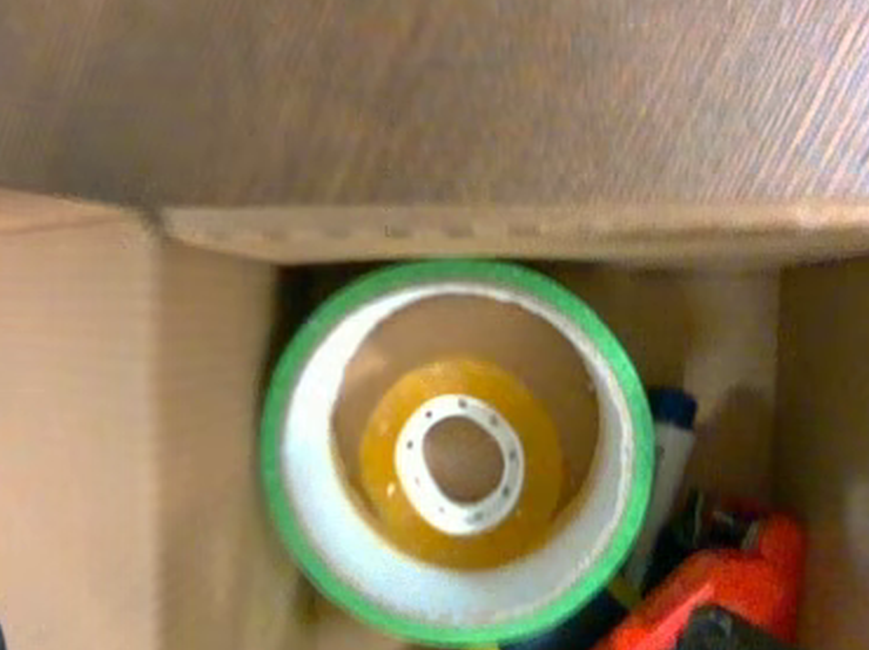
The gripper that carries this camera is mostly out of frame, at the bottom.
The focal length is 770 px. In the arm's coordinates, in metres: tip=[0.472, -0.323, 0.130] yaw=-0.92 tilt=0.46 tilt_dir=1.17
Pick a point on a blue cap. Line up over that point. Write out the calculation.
Blue cap: pixel (670, 402)
Spot straight below the gripper: (444, 470)
Gap right in the image ≈ 0.059 m
Gap up in the image ≈ 0.020 m
Image right, in the arm's axes = (cos(yaw), sin(yaw)) = (cos(-0.92), sin(-0.92)) = (0.606, -0.796)
Image up, in the arm's axes = (-sin(yaw), cos(yaw)) = (0.796, 0.606)
Move = gap right * image right + gap up * image up = 0.059 * (0.606, -0.796) + 0.020 * (0.796, 0.606) = (0.052, -0.035) m
Target = tip + move = (0.472, -0.323) + (0.052, -0.035) = (0.524, -0.358) m
Length of the move = sqrt(0.052^2 + (-0.035)^2) = 0.063 m
Lined up before the move (within 0.02 m)? 0.063 >= 0.02, so no
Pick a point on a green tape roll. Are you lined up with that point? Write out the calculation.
Green tape roll: pixel (421, 601)
Spot straight below the gripper: (444, 470)
Gap right in the image ≈ -0.003 m
Gap up in the image ≈ -0.028 m
Image right, in the arm's axes = (cos(yaw), sin(yaw)) = (cos(-0.92), sin(-0.92)) = (0.606, -0.796)
Image up, in the arm's axes = (-sin(yaw), cos(yaw)) = (0.796, 0.606)
Move = gap right * image right + gap up * image up = -0.003 * (0.606, -0.796) + (-0.028) * (0.796, 0.606) = (-0.024, -0.015) m
Target = tip + move = (0.472, -0.323) + (-0.024, -0.015) = (0.448, -0.338) m
Length of the move = sqrt((-0.024)^2 + (-0.015)^2) = 0.028 m
Lined up (within 0.02 m)? 0.028 >= 0.02, so no
